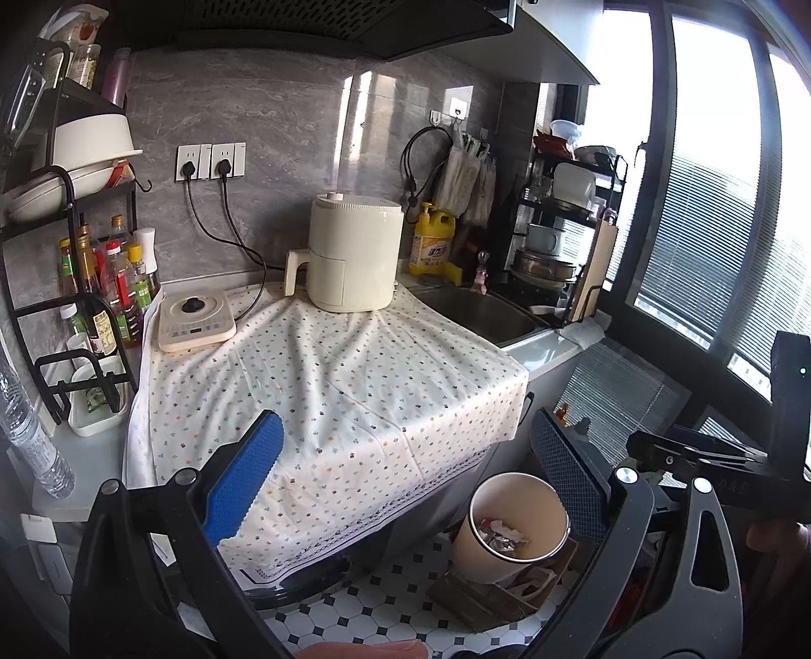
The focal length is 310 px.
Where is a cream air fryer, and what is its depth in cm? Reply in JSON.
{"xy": [353, 264], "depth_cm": 66.8}
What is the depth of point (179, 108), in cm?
44.4
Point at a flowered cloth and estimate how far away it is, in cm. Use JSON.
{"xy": [325, 396], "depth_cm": 47.7}
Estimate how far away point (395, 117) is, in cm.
77.9
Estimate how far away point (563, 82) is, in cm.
70.1
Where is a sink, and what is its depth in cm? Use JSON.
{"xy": [477, 315], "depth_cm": 102.6}
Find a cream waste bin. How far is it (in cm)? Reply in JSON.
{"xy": [507, 533], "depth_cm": 67.5}
